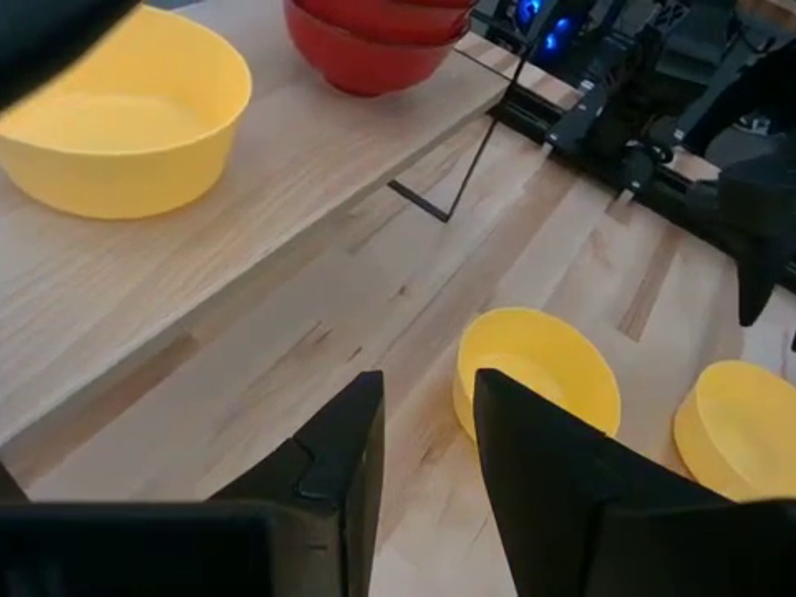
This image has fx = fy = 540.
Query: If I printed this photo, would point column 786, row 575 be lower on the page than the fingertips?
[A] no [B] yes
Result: B
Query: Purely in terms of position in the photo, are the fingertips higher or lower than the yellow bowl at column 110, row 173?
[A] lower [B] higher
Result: A
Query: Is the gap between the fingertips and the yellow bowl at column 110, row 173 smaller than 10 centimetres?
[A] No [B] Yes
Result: A
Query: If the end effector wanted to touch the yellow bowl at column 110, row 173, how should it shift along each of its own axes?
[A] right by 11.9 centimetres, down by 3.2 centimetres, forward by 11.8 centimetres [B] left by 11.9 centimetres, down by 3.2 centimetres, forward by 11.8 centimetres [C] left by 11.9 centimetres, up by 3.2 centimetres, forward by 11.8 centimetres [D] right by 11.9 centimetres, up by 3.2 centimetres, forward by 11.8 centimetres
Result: C
